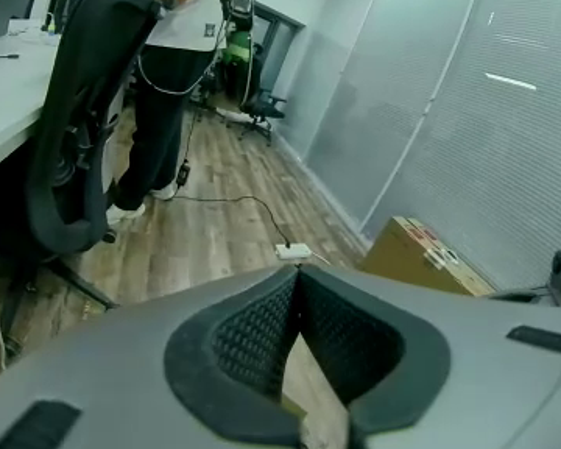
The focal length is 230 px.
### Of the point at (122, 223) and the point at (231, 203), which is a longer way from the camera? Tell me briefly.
The point at (231, 203), I'd say.

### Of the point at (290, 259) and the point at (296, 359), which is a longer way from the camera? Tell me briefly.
The point at (290, 259), I'd say.

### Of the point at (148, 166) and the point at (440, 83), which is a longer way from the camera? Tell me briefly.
The point at (440, 83), I'd say.

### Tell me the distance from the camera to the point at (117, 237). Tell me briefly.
Depth: 1053mm.

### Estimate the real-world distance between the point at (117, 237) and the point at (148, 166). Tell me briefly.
Close to 382mm.

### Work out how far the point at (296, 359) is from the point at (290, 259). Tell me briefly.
586mm or so.

